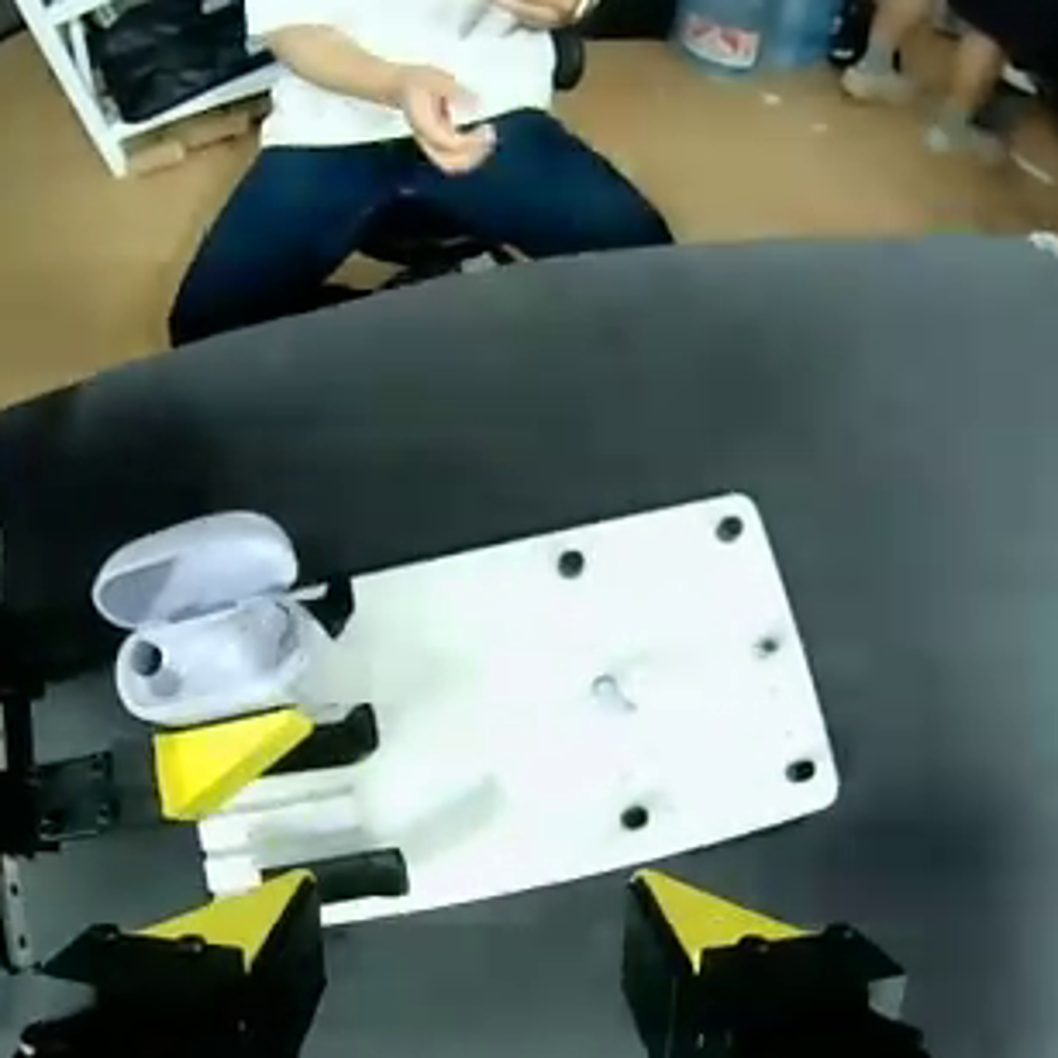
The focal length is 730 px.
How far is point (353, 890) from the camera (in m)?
0.29
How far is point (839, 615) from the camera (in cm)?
33.9
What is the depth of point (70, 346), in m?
1.35
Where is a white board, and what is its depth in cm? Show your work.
Position in the image: (611, 718)
Endpoints: (462, 554), (536, 887)
Span in pixels = √((536 − 462)² + (887 − 554)²) = 341 px
True span ≈ 15.9 cm
Depth = focal length × true span ÷ span in pixels = 730 × 15.9 ÷ 341 = 34.0 cm
